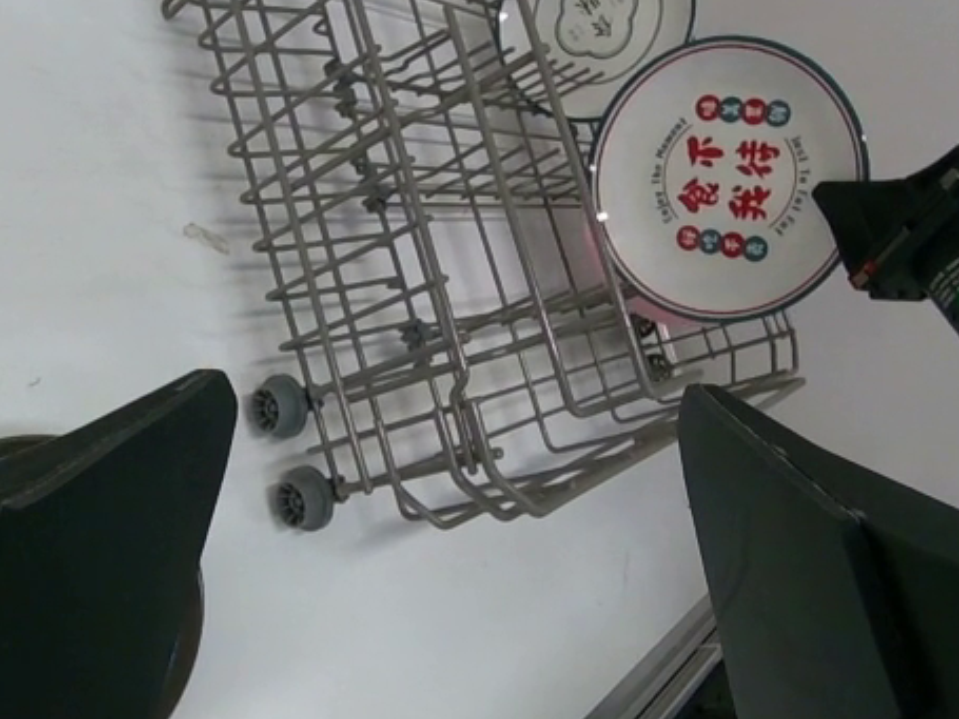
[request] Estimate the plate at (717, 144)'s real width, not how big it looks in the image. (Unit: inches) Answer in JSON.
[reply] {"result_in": 6.5}
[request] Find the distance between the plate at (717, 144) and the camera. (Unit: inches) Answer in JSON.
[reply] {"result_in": 23.4}
